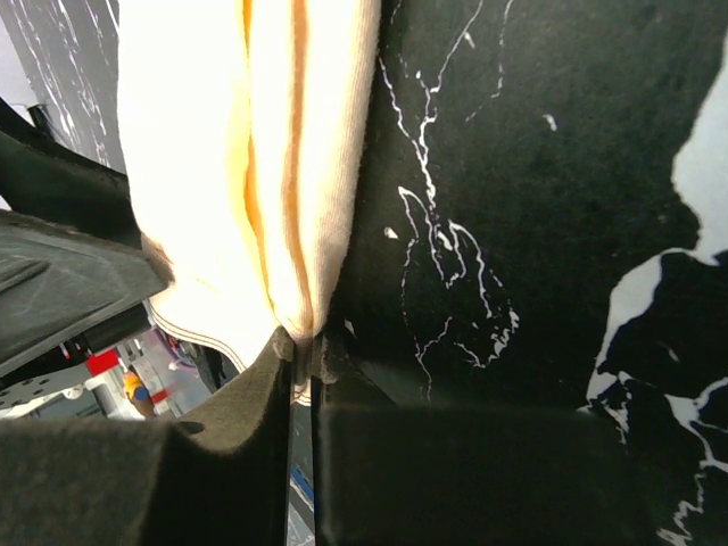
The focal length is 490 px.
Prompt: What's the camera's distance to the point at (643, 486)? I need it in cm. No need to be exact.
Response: about 8 cm

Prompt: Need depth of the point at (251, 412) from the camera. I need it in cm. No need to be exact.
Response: about 8 cm

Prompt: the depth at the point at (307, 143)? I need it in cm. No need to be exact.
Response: about 9 cm

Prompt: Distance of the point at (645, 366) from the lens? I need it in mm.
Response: about 72 mm

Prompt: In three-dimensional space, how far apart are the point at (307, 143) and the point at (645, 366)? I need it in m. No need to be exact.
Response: about 0.07 m

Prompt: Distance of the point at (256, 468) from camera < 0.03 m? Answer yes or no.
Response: no

